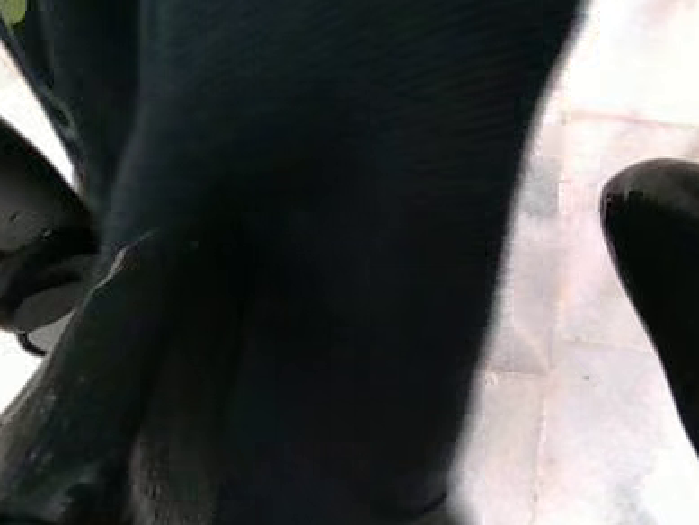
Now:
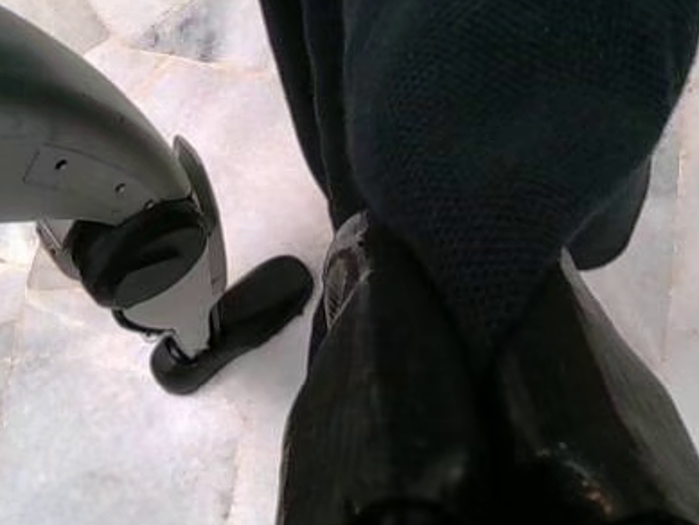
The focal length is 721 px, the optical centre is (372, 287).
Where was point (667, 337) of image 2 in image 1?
[553, 345]
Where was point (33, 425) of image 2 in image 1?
out of view
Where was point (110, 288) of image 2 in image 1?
[10, 311]
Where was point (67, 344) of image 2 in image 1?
out of view
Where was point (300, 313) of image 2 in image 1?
hidden
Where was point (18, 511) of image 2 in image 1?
out of view
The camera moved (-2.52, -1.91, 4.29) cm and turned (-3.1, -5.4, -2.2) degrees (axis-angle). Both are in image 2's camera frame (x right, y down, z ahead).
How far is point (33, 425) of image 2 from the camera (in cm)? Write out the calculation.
Same point in image 1: out of view, so can't triangulate
Depth by eye: about 76.0 cm
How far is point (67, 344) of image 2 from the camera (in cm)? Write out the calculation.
Same point in image 1: out of view, so can't triangulate
Depth by eye: about 77.9 cm
